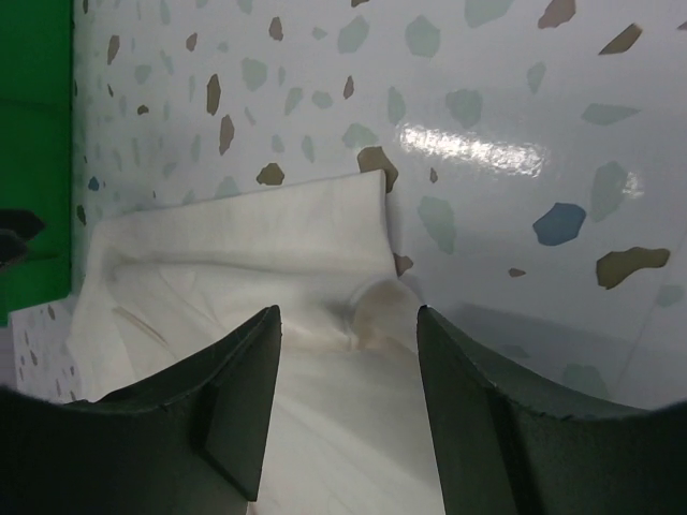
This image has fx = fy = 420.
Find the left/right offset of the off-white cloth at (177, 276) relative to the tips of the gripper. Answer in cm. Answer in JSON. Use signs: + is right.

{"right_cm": -10}

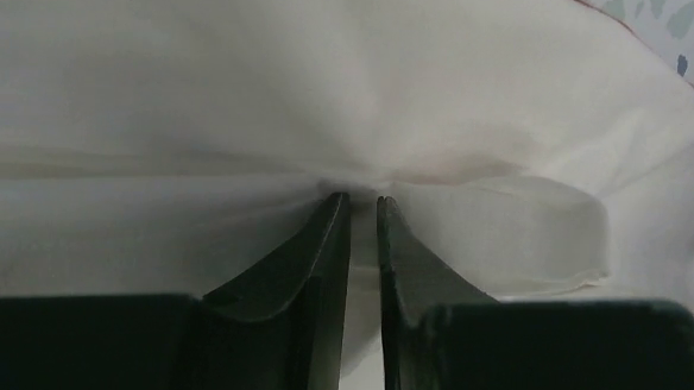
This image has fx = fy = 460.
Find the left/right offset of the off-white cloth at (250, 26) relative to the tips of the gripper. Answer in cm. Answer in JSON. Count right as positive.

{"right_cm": -3}

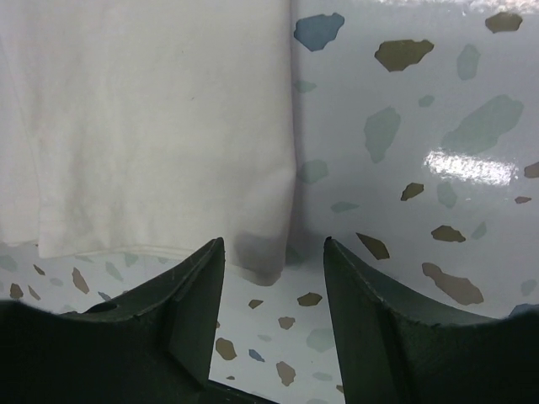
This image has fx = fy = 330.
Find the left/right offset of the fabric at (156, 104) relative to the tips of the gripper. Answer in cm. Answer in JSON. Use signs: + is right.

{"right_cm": -5}

